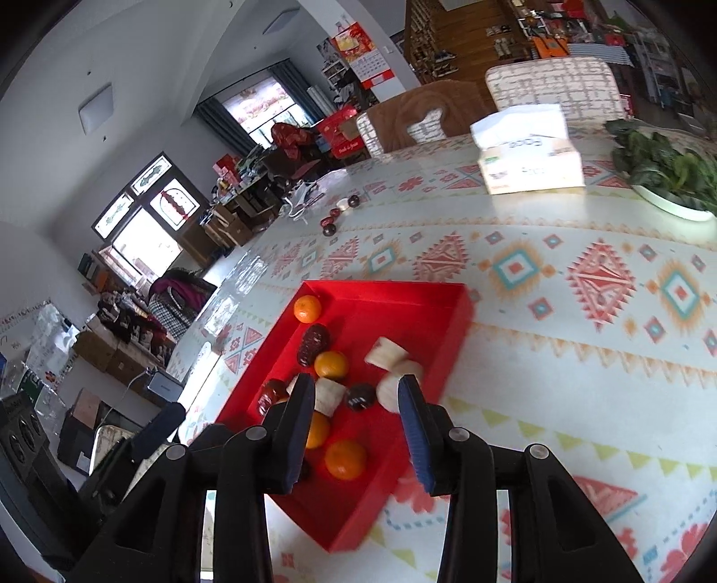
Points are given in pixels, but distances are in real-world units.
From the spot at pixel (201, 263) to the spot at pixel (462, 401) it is 5.08 metres.
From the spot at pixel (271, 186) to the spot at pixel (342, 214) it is 3.45 metres.
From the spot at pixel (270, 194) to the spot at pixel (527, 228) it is 3.95 metres.
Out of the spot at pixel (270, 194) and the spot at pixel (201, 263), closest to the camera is the spot at pixel (270, 194).
